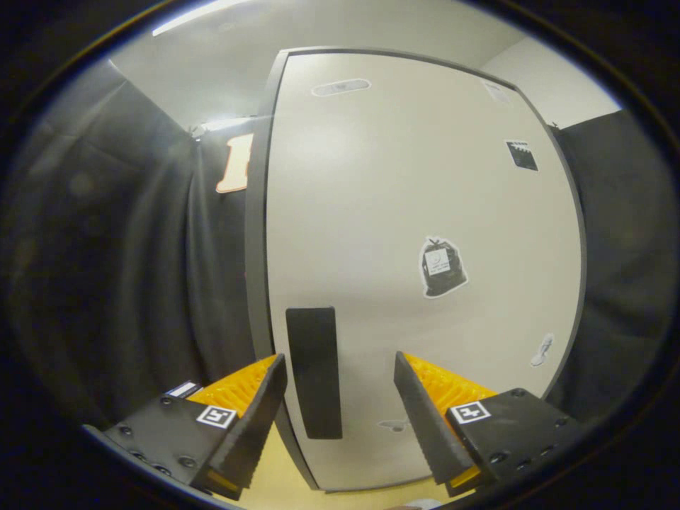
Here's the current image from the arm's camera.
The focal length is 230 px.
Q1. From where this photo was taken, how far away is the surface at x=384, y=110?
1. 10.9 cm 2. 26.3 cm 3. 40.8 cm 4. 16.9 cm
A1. 4

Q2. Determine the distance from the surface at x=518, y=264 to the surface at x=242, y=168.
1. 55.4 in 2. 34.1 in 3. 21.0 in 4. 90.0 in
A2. 2

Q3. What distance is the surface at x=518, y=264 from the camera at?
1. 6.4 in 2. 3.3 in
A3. 1

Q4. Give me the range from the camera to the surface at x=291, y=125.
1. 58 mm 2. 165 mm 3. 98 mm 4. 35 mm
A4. 2

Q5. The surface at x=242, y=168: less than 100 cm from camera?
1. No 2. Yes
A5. 2

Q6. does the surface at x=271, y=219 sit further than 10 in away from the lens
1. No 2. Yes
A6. 1

